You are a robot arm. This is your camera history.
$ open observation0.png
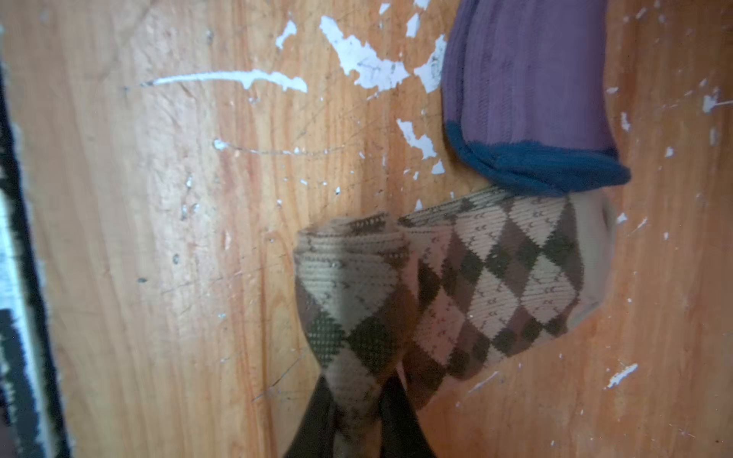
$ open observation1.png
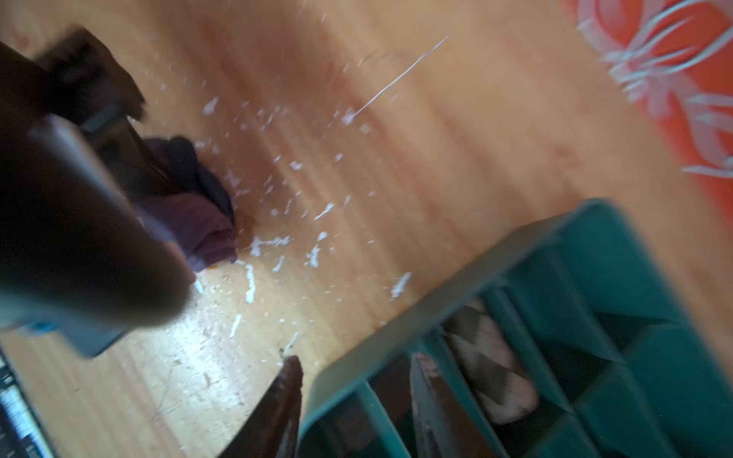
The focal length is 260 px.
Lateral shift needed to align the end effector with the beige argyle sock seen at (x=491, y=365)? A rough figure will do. 4 inches right
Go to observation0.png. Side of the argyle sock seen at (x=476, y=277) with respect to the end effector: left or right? right
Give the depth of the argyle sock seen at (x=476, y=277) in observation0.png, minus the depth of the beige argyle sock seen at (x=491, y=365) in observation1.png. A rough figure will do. -3 inches
